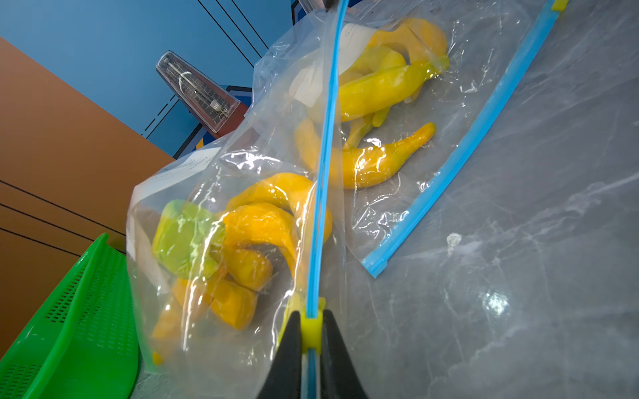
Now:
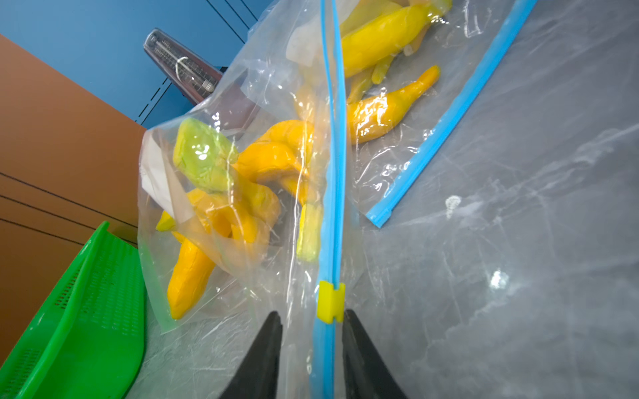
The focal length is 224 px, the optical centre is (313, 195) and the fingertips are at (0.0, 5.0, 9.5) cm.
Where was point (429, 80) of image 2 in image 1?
[426, 135]
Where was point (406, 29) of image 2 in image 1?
[405, 85]
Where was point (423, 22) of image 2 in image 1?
[422, 78]
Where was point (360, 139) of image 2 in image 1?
[358, 184]
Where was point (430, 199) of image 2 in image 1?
[431, 235]
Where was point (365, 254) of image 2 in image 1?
[368, 285]
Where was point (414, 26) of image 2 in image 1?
[413, 82]
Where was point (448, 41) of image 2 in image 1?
[445, 96]
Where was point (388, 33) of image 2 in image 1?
[387, 88]
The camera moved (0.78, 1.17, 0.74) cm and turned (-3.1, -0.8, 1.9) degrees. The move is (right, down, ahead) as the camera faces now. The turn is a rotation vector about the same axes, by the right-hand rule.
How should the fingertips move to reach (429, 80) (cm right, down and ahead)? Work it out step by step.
Same point in image 1: (426, 135)
Lens distortion: small, but non-square pixels can throw off triangulation
Estimated depth: about 17.8 cm
Right of the camera: about 9.3 cm
Down from the camera: about -8.6 cm
From the fingertips = (right, down, depth) - fingertips = (9.3, -8.6, 17.8) - (0.0, 5.0, 9.5) = (9.3, -13.6, 8.3) cm
Between the fingers? no
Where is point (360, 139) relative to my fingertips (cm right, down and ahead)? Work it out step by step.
Same point in image 1: (358, 184)
Lens distortion: small, but non-square pixels can throw off triangulation
Estimated depth: about 19.6 cm
Right of the camera: about 4.1 cm
Down from the camera: about -4.6 cm
From the fingertips = (right, down, depth) - fingertips = (4.1, -4.6, 19.6) - (0.0, 5.0, 9.5) = (4.1, -9.6, 10.1) cm
Between the fingers? no
